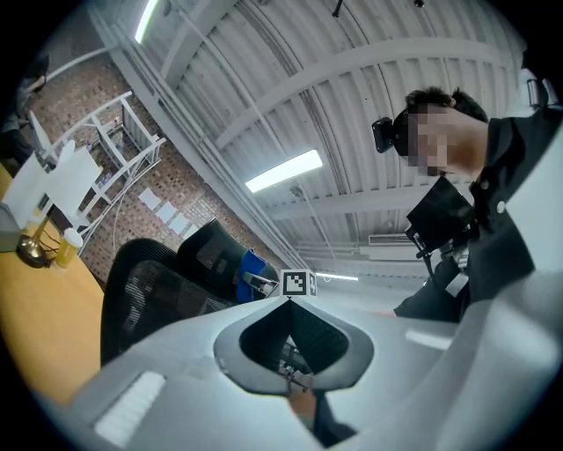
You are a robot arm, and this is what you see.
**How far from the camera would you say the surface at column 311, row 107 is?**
1239 millimetres

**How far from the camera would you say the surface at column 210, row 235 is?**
294 millimetres

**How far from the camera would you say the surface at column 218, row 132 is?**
1908 millimetres

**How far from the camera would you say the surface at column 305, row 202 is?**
2390 millimetres

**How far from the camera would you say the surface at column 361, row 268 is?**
3368 millimetres

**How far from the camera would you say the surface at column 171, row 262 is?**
230 millimetres

